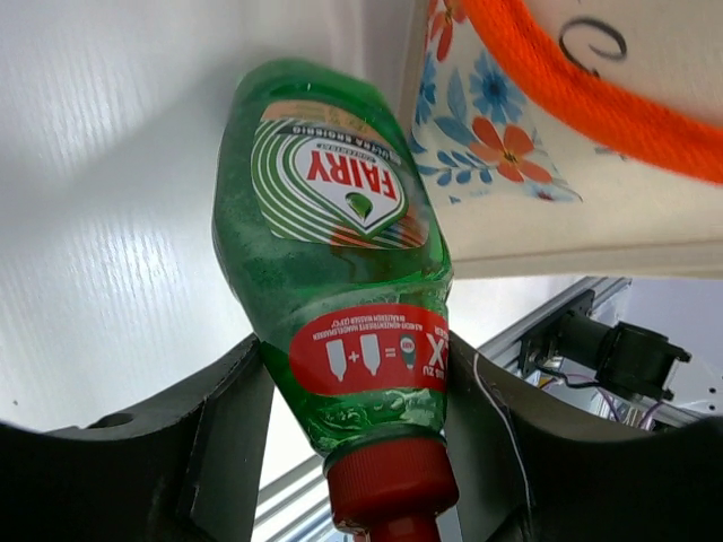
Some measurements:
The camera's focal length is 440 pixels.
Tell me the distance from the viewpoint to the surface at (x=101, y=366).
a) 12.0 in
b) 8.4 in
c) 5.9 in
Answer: b)
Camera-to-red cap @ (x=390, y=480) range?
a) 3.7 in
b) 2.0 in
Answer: a)
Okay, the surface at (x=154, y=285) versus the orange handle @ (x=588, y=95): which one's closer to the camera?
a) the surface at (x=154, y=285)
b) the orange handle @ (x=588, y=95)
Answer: b)
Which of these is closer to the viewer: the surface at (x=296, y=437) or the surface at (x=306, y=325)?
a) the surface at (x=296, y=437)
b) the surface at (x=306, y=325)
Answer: a)
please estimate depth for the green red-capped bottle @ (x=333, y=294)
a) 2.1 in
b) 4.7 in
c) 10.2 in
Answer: b)
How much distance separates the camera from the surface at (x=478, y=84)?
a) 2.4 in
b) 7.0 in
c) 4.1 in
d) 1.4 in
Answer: b)
